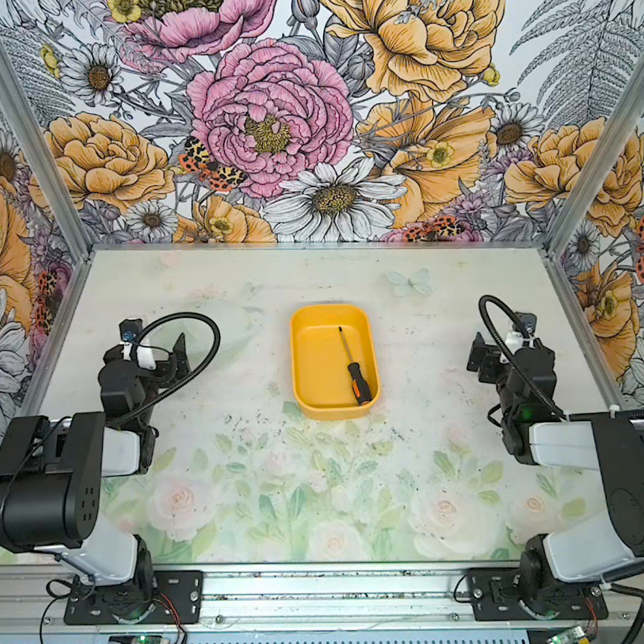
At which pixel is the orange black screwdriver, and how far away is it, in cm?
(363, 396), 94.9 cm
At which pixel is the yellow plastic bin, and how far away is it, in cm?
(322, 383), 98.4 cm
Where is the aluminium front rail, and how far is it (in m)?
(233, 598), 0.766 m
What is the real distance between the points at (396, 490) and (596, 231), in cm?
74.6
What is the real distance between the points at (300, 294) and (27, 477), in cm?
73.5
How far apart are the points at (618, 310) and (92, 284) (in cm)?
117.0
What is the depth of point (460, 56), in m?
0.922
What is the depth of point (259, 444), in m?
0.917
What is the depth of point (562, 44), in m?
0.908
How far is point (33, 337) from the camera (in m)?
1.058
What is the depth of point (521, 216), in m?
1.227
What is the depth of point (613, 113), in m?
1.001
